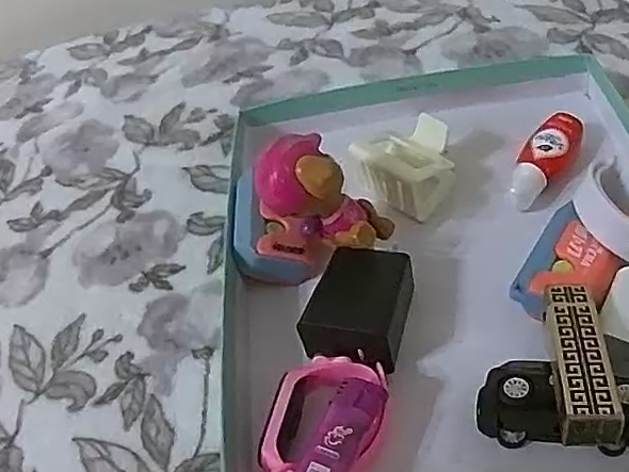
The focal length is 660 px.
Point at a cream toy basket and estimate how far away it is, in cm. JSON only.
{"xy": [407, 167], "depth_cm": 33.6}
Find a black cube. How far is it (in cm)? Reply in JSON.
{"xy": [360, 308], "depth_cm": 28.7}
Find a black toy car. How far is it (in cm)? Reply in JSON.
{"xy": [519, 412], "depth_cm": 25.4}
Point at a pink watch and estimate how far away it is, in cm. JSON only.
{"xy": [324, 435], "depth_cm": 25.3}
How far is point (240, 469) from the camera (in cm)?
27.6
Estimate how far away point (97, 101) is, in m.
0.479
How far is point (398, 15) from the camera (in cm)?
49.6
